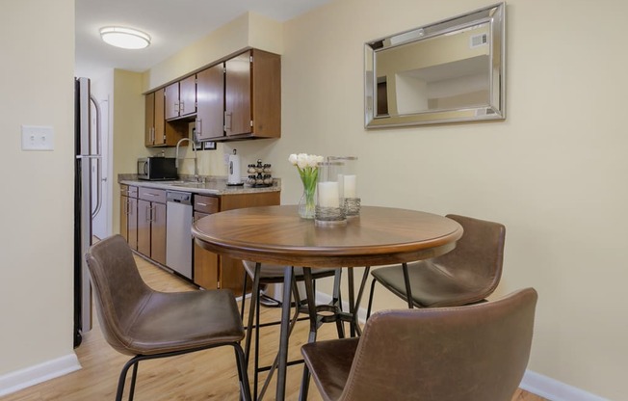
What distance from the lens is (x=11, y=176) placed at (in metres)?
1.71

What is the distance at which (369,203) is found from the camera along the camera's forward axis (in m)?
2.50

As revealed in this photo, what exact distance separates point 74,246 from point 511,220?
2390mm

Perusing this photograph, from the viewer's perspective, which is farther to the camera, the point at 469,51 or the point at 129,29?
the point at 129,29

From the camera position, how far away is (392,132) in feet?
7.75

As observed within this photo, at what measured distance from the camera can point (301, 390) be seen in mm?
1089

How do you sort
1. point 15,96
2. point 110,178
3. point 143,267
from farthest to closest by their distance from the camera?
1. point 110,178
2. point 143,267
3. point 15,96

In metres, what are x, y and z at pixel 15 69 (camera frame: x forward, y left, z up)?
(1.70, 1.39, 0.61)

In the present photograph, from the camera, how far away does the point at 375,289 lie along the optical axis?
2.53 metres

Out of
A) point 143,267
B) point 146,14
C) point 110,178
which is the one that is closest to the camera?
point 146,14

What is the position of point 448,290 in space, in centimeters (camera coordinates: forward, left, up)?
(158, -58, -39)

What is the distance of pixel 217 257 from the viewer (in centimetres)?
290

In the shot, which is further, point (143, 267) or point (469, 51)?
point (143, 267)

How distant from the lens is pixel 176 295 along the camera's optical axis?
1475 millimetres

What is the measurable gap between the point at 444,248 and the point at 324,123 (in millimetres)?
1862

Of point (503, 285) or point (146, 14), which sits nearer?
point (503, 285)

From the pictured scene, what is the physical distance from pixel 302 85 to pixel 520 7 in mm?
1614

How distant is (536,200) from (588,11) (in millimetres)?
855

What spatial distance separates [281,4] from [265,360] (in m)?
2.50

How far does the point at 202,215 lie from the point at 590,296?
8.31 ft

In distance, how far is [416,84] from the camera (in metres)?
2.21

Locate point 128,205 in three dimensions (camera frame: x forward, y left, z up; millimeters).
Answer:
(4270, 2168, -62)

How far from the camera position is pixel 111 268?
4.00ft
